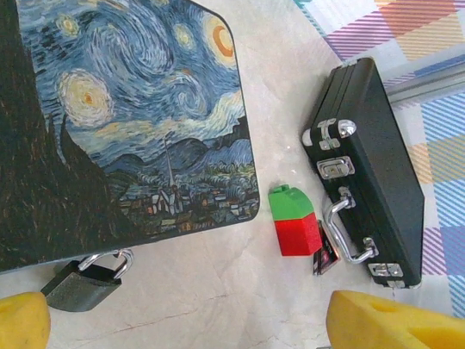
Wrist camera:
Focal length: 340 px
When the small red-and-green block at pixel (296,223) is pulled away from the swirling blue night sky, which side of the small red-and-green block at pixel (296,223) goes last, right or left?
Left.
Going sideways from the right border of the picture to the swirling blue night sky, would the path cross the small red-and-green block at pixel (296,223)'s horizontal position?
Yes.
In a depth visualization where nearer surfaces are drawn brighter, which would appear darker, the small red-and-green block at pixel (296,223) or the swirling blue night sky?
The small red-and-green block.
